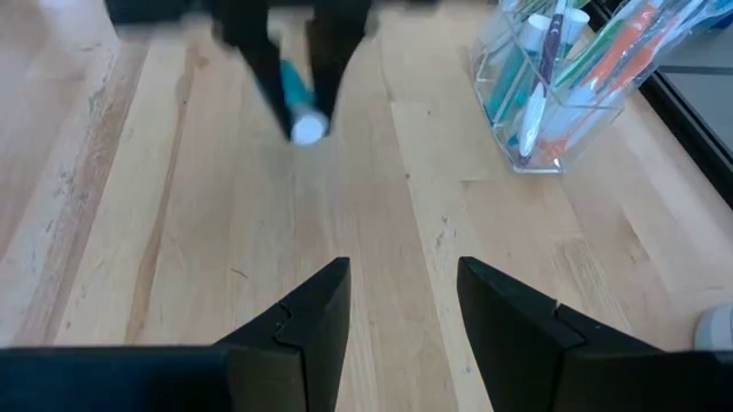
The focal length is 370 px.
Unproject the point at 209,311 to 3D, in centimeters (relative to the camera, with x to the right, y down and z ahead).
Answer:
(-10.1, 6.6, 23.3)

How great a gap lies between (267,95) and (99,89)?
20.7 centimetres

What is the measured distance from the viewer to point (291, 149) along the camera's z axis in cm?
31.4

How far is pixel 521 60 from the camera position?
0.973 ft

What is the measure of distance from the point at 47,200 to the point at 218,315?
0.16 m

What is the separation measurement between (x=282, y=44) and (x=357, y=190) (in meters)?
0.20

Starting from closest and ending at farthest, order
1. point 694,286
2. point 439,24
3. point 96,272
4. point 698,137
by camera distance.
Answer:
point 96,272, point 694,286, point 698,137, point 439,24

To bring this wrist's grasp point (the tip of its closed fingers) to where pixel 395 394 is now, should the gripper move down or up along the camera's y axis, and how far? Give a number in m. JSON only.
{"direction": "down", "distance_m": 0.093}

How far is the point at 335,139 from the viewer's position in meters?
0.33

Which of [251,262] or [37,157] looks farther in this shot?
[37,157]

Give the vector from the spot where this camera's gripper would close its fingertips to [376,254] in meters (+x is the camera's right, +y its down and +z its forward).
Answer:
(-0.005, 0.015, 0.160)

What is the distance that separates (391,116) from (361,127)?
3.4cm

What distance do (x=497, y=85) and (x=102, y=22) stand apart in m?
0.40

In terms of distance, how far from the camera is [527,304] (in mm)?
73

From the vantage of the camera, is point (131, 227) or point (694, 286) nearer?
point (131, 227)

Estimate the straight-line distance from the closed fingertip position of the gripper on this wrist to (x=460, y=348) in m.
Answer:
0.16

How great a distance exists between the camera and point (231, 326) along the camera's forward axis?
0.23 m

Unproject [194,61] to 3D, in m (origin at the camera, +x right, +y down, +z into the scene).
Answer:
(-0.172, -0.145, 0.362)

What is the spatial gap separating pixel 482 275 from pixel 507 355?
0.065 feet

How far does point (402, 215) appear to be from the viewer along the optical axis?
29.1cm

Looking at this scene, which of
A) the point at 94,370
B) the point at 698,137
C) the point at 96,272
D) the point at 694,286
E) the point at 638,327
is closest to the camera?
the point at 94,370

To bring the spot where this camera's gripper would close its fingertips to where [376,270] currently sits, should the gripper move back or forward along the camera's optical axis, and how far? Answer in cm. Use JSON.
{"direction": "forward", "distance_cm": 15.3}

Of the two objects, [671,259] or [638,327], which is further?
[671,259]

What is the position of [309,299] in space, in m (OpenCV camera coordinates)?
(-0.012, 0.019, 0.076)

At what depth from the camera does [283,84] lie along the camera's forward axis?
23.0cm

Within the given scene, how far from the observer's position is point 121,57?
353 millimetres

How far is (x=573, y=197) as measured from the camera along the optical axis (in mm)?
321
